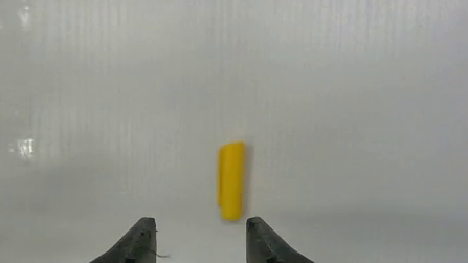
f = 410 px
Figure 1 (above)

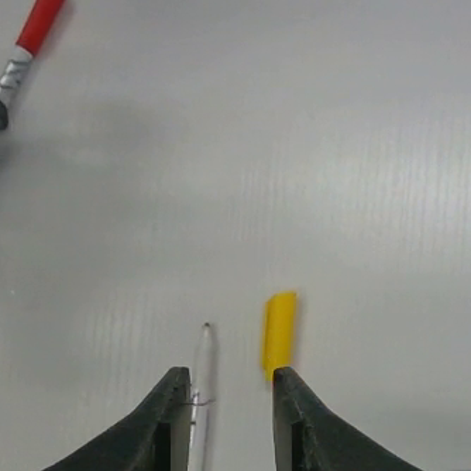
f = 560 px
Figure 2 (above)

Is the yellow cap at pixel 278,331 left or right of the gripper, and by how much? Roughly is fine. right: 2 centimeters
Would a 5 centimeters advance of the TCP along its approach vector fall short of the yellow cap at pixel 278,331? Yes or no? yes
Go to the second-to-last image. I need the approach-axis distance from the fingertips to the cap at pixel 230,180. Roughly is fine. about 6 centimeters
